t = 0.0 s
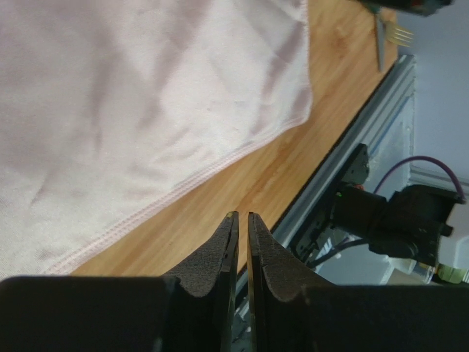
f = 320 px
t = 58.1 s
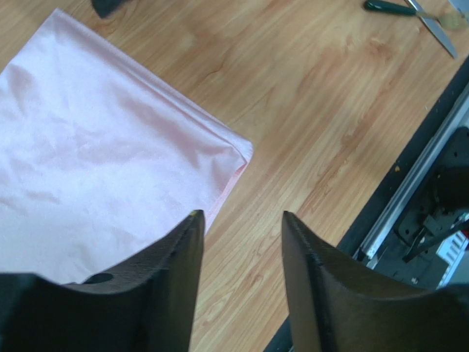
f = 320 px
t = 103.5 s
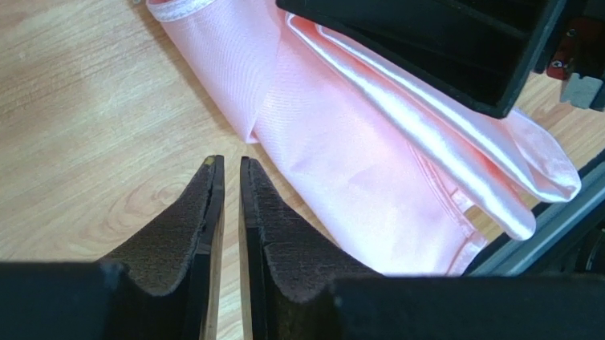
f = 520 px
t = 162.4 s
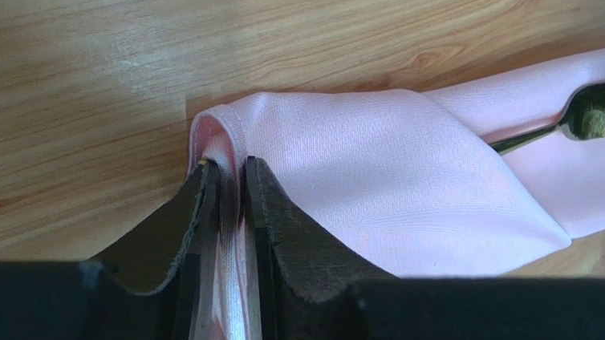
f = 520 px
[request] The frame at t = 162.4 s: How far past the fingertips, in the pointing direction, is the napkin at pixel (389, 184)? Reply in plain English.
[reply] 0.6 cm.
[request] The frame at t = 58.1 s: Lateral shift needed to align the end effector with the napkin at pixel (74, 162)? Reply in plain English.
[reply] 16.8 cm to the left, more or less.
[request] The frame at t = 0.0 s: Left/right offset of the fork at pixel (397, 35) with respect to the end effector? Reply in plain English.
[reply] 21.8 cm to the right or so.
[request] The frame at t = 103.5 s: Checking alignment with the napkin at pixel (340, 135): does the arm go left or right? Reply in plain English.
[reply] Right, that's it.
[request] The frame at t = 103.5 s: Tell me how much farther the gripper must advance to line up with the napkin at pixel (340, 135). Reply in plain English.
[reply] Approx. 7.6 cm.
